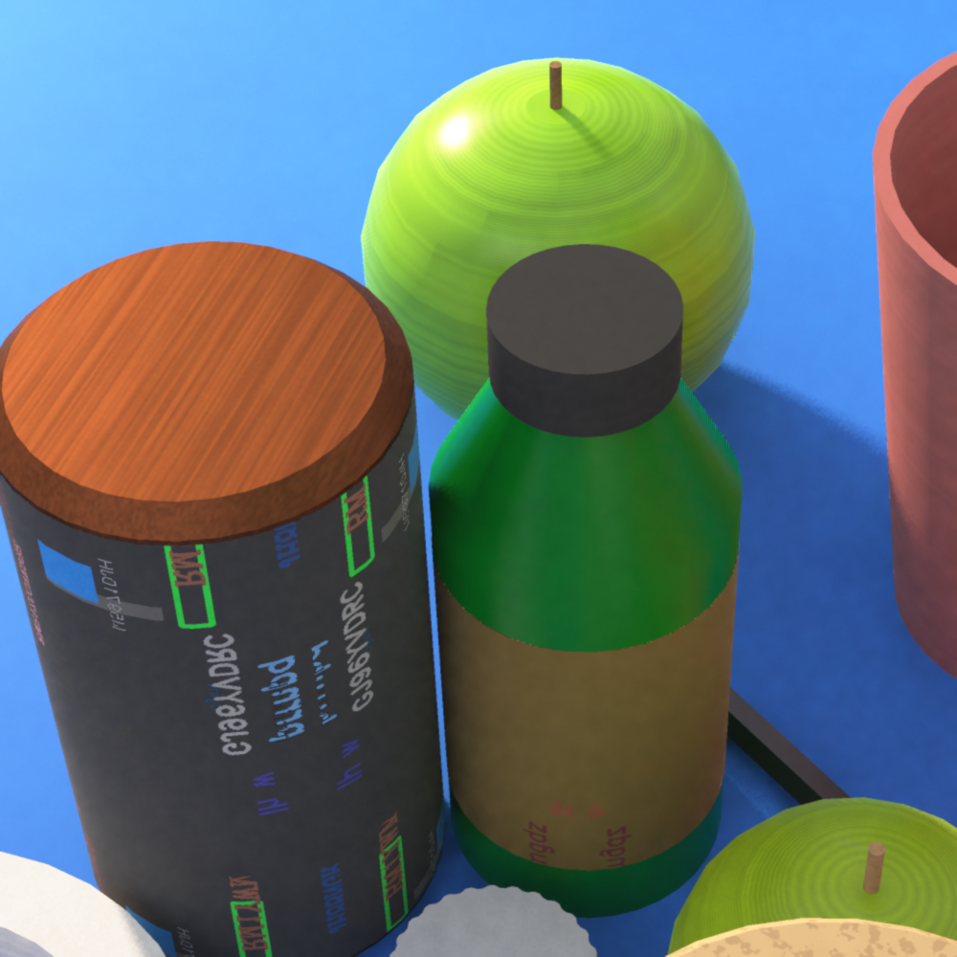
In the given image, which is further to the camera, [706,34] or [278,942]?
[706,34]

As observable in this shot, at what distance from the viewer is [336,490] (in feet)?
1.134

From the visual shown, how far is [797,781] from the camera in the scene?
0.445 m

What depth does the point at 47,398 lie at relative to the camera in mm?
356

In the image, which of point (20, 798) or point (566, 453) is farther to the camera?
point (20, 798)

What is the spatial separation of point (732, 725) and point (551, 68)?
0.438 feet

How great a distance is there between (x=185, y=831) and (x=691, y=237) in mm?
162

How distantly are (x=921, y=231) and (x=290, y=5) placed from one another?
0.251 m

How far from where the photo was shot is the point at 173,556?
34.2 centimetres

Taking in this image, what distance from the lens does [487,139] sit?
474 mm

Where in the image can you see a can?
(231, 593)

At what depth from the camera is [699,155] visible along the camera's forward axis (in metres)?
0.481

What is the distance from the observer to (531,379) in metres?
0.356

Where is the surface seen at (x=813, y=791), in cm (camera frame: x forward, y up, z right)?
(44.2, -5.8, 6.2)

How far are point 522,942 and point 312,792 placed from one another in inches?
1.94

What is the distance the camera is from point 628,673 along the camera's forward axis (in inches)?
15.15

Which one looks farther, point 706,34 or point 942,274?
point 706,34

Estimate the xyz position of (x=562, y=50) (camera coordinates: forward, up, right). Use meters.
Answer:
(0.622, 0.112, 0.022)
